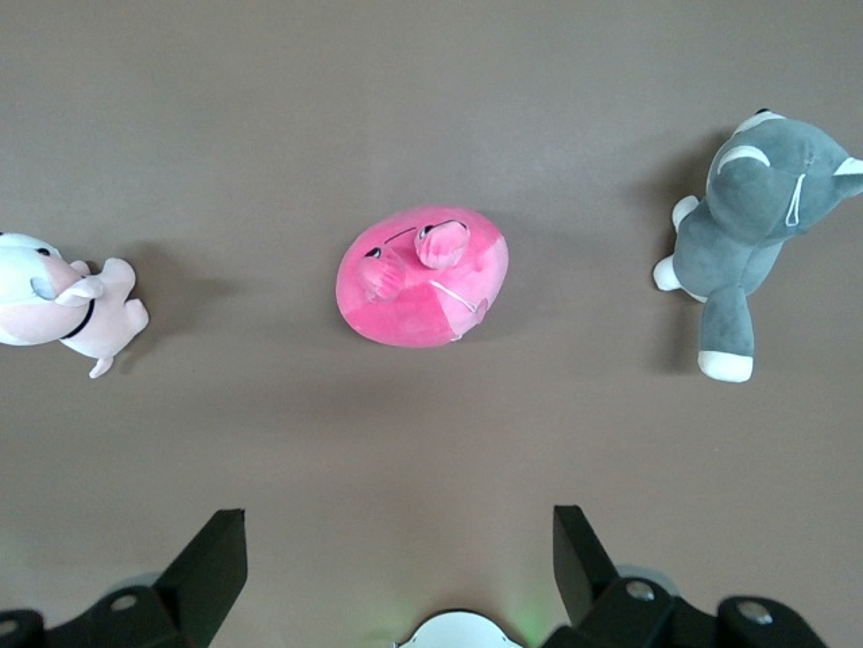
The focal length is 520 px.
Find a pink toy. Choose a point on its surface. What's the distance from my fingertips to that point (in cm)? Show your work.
Where the fingertips would meet: pixel (400, 516), depth ≈ 16.4 cm
Pink toy: pixel (421, 276), depth ≈ 49.3 cm
Ahead = object depth − fingertip depth = 49.3 − 16.4 = 32.9 cm
Right of the fingertips ≈ -0.2 cm
Down from the fingertips ≈ -10.7 cm
Straight-line distance = √(ahead² + right² + down²) = √(32.9² + (-0.2)² + (-10.7)²) = 34.6 cm
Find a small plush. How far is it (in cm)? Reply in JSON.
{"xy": [780, 174], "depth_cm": 46.1}
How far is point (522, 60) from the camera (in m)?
0.593
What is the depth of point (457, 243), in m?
0.455
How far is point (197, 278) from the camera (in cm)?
65.8
